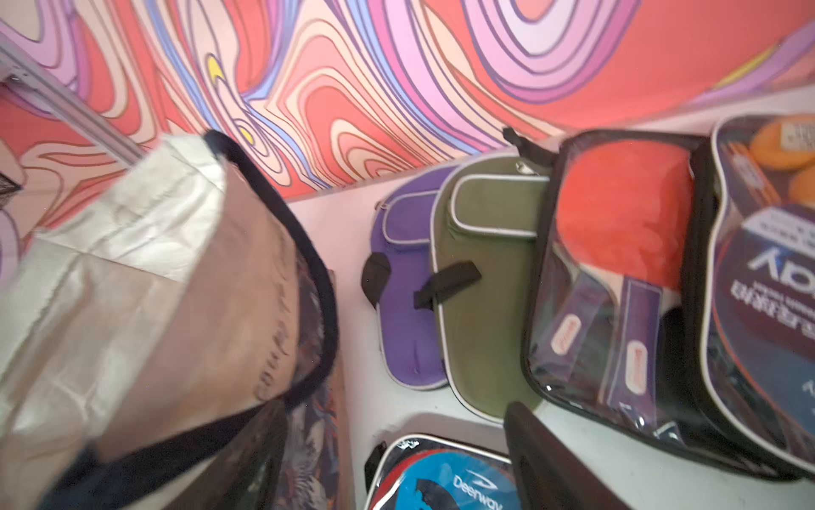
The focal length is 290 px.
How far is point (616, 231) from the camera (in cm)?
25.6
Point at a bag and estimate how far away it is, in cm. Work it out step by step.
Position in the image: (397, 264)
Edges: (401, 384), (409, 181)
Size in the image = √((409 − 401)² + (384 − 181)²) = 203 px
True size ≈ 26.5 cm
Depth = focal length × true size / size in the image = 290 × 26.5 / 203 = 37.9 cm
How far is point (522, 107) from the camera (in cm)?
39.7
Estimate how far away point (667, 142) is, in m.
0.285
